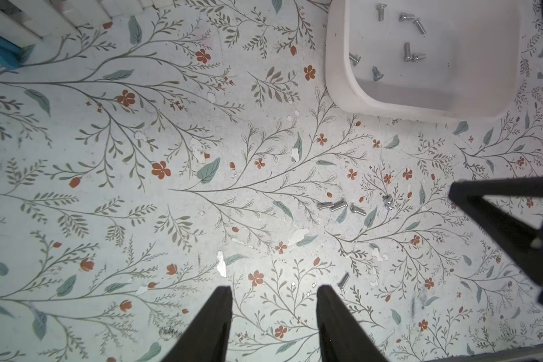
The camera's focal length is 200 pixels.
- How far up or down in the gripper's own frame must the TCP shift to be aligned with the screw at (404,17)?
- Up: 14.8 cm
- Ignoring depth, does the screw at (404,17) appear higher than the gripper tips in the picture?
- Yes
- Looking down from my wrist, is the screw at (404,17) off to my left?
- No
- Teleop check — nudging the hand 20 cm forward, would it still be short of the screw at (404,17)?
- Yes
